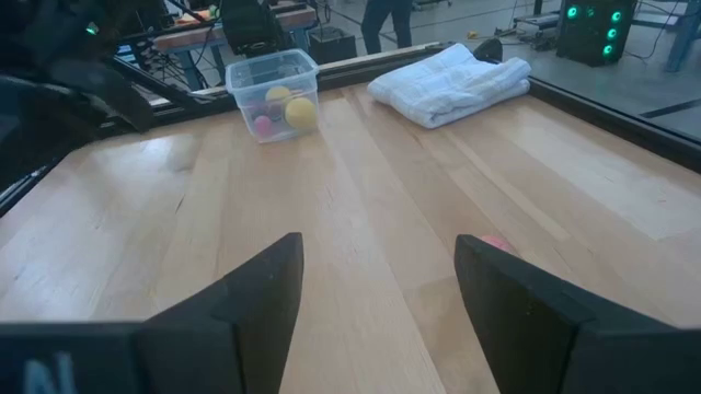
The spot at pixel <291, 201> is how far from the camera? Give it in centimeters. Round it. 37
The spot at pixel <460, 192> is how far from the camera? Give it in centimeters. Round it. 34
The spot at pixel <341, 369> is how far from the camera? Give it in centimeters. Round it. 21
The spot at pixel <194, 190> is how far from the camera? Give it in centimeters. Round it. 42
